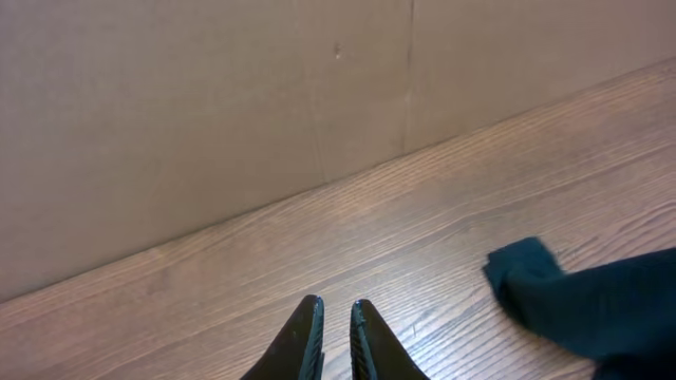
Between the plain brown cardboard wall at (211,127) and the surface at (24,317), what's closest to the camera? The plain brown cardboard wall at (211,127)
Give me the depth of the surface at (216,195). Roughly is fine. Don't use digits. Fifty-two centimetres
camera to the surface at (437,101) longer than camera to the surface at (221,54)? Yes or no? Yes
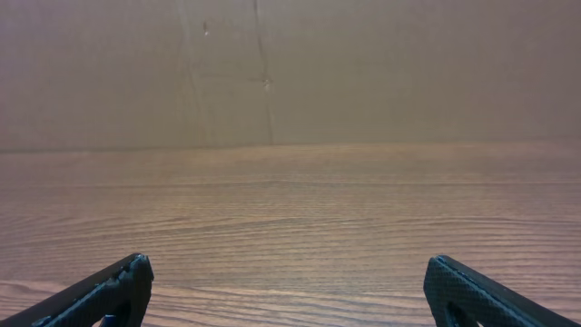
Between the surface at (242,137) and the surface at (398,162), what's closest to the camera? The surface at (398,162)
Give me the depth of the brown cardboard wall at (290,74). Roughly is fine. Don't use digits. Fifty-seven centimetres
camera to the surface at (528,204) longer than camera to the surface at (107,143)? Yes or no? No
